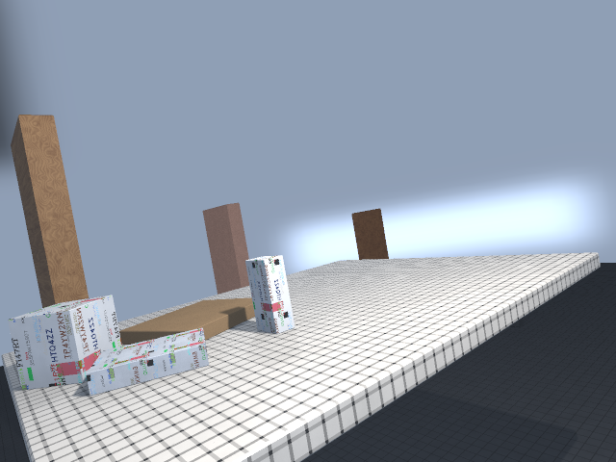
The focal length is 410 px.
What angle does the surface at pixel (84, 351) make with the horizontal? Approximately 90°
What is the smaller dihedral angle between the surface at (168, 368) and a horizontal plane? Approximately 90°
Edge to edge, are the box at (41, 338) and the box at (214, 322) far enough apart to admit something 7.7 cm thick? Nope
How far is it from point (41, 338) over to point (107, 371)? Approximately 12.5 cm
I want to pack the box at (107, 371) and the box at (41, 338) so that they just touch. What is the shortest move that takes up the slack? Approximately 0.6 cm
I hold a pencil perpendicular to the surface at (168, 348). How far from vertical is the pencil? Approximately 2°
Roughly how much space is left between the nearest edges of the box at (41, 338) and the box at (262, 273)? Approximately 20.5 cm
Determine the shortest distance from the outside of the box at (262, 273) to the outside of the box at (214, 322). Approximately 6.3 cm
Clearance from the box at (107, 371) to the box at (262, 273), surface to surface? Approximately 8.3 cm
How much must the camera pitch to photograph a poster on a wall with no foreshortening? Approximately 2°
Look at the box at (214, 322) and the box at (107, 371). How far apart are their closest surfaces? Approximately 1.3 cm
